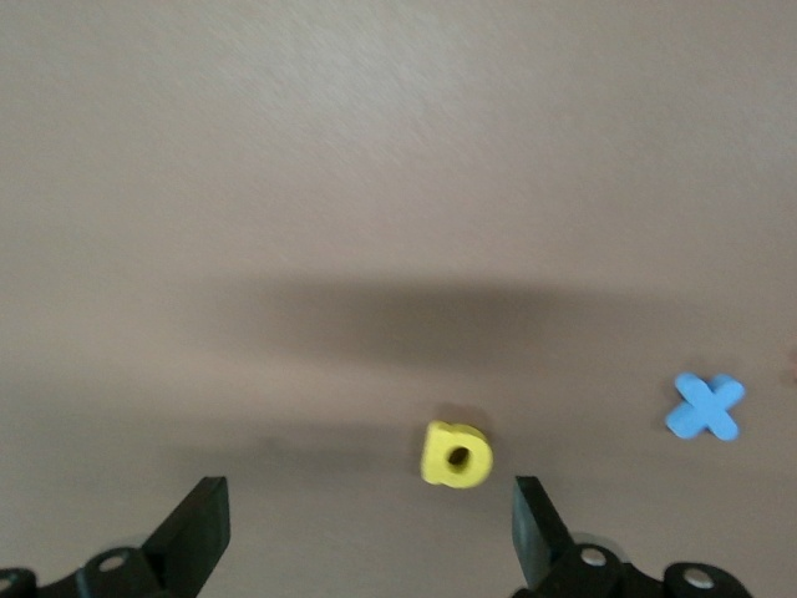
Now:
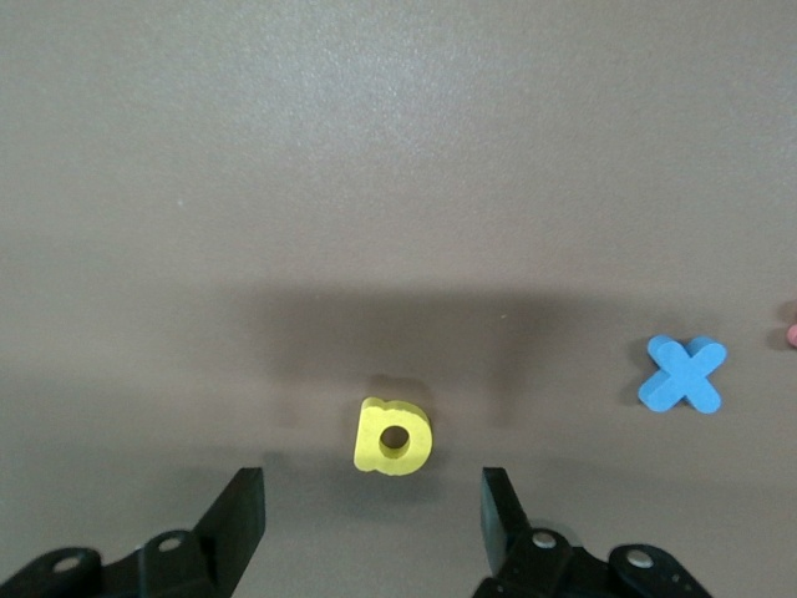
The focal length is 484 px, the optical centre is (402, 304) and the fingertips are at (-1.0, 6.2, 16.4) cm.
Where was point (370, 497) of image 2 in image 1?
[435, 505]
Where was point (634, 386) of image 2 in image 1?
[662, 415]
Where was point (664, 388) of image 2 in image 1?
[689, 418]
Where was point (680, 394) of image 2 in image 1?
[703, 423]
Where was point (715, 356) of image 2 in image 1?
[734, 393]
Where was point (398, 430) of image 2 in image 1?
[461, 450]
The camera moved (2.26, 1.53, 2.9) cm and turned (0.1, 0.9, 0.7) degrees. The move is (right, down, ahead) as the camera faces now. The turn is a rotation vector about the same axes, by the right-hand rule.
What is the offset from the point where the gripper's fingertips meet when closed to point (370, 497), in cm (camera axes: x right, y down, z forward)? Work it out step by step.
Match in image 1: (435, 505)
Lens distortion: small
Corrected for the turn = (435, 505) rotated by (-0.1, -0.9, -0.7) degrees = (430, 505)
Disparity in x = 430 − 370 = 60 px
Pixels from centre = 430 − 402 = 28 px
Depth = (focal length × move right − pixels from centre × move ahead) / disparity = (484 × 2.26 − 28 × 2.9) / 60 = (1093.84 − 81.2) / 60 = 1012.64 / 60 = 16.9 cm
Right of the camera = (x − centre x) × depth / focal length = (370 − 402) × 16.9 / 484 = -1.1 cm
Down from the camera = (y − centre y) × depth / focal length = (497 − 304) × 16.9 / 484 = 6.7 cm
From the fingertips = (right, down, depth) − fingertips = (-1.1, 6.7, 16.9) − (-1.0, 6.2, 16.4) = (-0.1, 0.5, 0.5) cm
Between the fingers? yes
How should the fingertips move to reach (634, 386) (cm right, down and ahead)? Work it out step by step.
Match in image 1: (662, 415)
Lens distortion: small
Corrected for the turn = (662, 415) rotated by (-0.1, -0.9, -0.7) degrees = (654, 412)
Disparity in y = 412 − 386 = 26 px
Pixels from centre = 412 − 304 = 108 px
Depth = (focal length × move down − pixels from centre × move ahead) / disparity = (484 × 1.53 − 108 × 2.9) / 26 = (740.52 − 313.2) / 26 = 427.32 / 26 = 16.4 cm
Right of the camera = (x − centre x) × depth / focal length = (634 − 402) × 16.4 / 484 = 7.9 cm
Down from the camera = (y − centre y) × depth / focal length = (386 − 304) × 16.4 / 484 = 2.8 cm
From the fingertips = (right, down, depth) − fingertips = (7.9, 2.8, 16.4) − (-1.0, 6.2, 16.4) = (8.9, -3.4, 0.0) cm
Between the fingers? no
